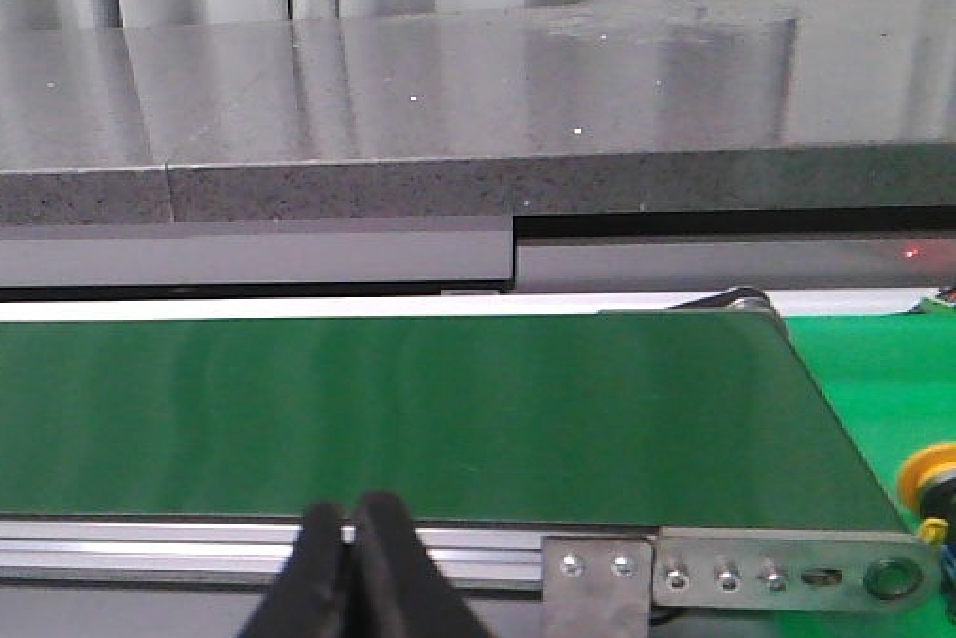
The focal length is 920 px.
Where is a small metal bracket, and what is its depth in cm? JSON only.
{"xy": [597, 574], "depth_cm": 29.2}
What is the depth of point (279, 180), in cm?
58.3
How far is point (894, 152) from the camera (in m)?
0.53
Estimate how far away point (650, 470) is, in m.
0.31
